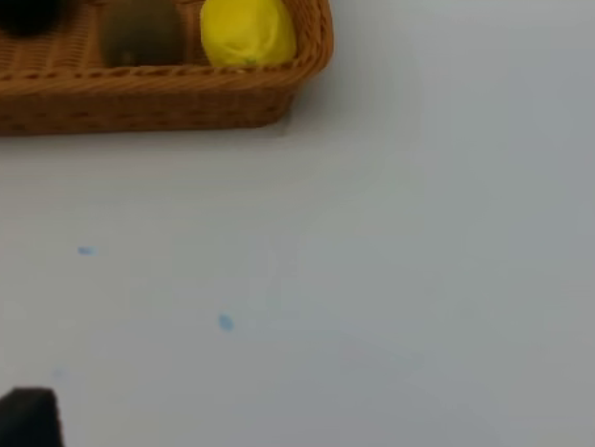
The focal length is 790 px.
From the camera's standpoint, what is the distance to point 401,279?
41.8 centimetres

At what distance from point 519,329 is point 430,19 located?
27.0 cm

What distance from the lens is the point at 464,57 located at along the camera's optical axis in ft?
1.786

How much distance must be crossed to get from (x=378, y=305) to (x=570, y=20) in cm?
29.7

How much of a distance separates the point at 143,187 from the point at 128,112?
0.146 feet

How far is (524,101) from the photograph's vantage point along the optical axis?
512 mm

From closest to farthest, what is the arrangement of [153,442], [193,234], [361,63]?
[153,442] → [193,234] → [361,63]

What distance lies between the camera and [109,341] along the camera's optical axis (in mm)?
397

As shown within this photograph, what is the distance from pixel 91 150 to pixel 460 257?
230 mm

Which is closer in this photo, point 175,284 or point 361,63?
point 175,284

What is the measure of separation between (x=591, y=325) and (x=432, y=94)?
0.633 feet

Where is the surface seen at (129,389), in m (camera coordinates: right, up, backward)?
(-0.079, -0.078, -0.379)

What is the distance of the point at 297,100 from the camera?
516 mm

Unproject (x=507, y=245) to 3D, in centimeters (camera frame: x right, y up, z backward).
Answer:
(11.6, -1.2, -43.2)

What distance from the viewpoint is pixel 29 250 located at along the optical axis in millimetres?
436

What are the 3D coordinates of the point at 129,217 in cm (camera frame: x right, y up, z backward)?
(-9.4, 0.3, -45.1)

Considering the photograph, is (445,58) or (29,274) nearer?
(29,274)

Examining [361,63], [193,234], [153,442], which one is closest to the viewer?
[153,442]

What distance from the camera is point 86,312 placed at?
0.409 m

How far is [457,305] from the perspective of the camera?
1.333ft

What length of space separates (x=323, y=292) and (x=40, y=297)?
145 millimetres

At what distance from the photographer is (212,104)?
18.29 inches
